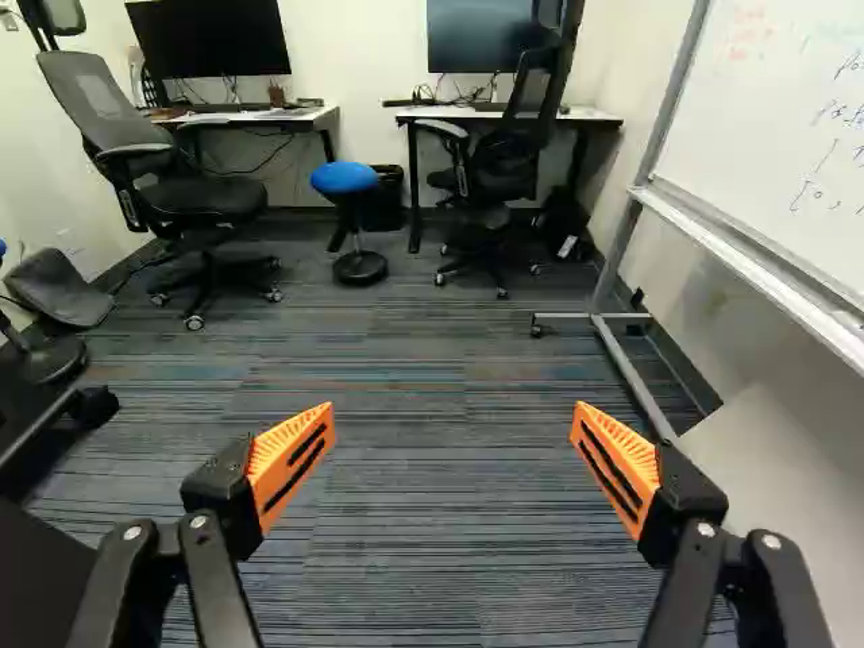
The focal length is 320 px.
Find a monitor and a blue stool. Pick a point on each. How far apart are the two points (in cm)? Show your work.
Monitor: at (191, 39), depth ~ 171.9 cm
Blue stool: at (346, 182), depth ~ 149.1 cm
Gap in the image plane ~ 133.9 cm
Depth gap = 171.9 - 149.1 = 22.8 cm
Straight-line distance = sqrt(gap in the image plane**2 + depth gap**2) = sqrt(133.9**2 + 22.8**2) = 135.8 cm
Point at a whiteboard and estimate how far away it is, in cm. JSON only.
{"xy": [763, 145], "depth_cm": 68.7}
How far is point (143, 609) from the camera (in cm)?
9.2
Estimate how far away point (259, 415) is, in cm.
119.6
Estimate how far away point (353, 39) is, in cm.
191.8
